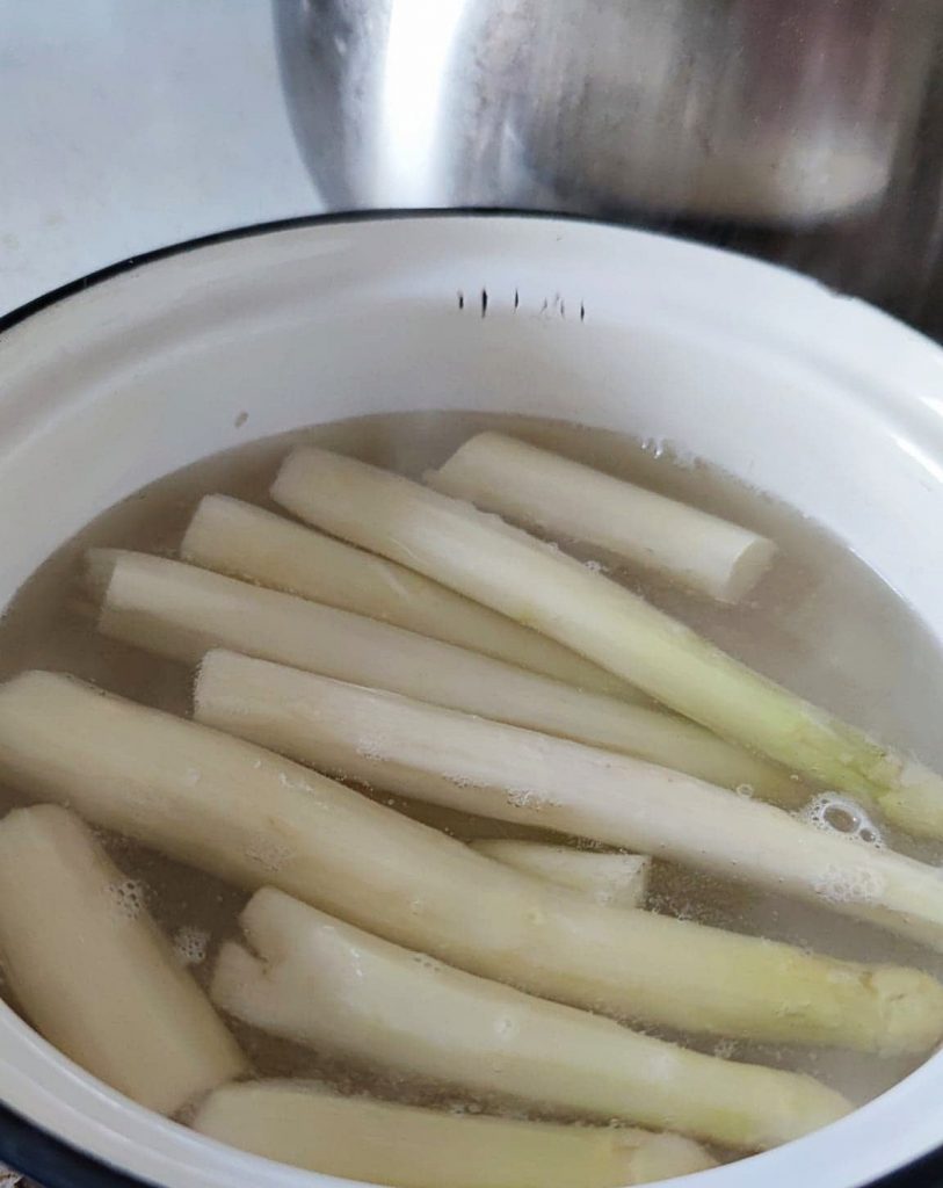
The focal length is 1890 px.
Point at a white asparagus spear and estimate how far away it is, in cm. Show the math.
Location: (394, 661)
Edges: (86, 579), (798, 787)
Size in pixels = sqrt((798 - 86)^2 + (787 - 579)^2) = 742 px
Real size: about 15.5 cm
Depth = focal length * real size / size in pixels = 1890 * 15.5 / 742 = 39.5 cm
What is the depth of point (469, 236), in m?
0.411
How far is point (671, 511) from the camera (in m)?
0.428
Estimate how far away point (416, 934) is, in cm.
35.0
